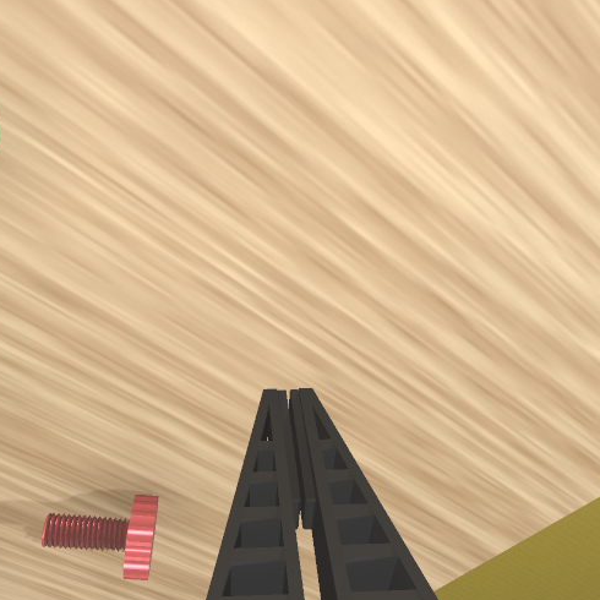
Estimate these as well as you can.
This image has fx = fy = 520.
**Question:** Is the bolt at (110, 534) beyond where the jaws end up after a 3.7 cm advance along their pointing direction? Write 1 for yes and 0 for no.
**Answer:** 1

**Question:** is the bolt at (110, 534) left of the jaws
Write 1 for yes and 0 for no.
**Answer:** 1

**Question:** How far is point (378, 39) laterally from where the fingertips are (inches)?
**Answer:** Right: 1.8 in

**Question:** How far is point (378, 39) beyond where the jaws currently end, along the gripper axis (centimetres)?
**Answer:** 12.6 cm

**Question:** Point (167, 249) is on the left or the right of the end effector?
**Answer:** Left

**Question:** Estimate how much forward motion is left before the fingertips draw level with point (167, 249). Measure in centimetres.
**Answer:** 12.4 cm

